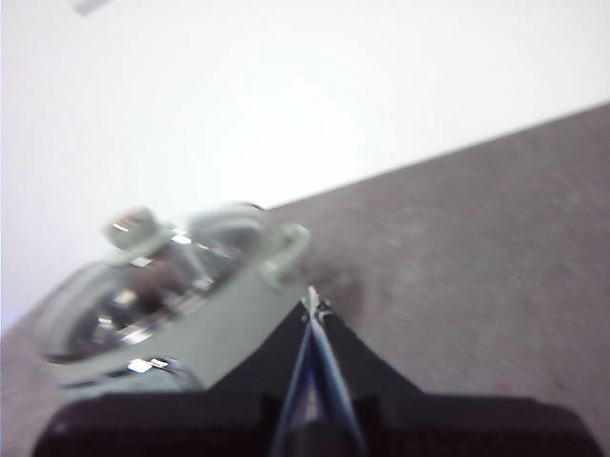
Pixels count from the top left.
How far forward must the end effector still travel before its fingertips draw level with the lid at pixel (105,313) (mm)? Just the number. 275
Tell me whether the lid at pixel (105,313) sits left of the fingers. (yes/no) Yes.
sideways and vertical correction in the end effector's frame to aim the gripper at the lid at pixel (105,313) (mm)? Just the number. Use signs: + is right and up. [-217, -177]
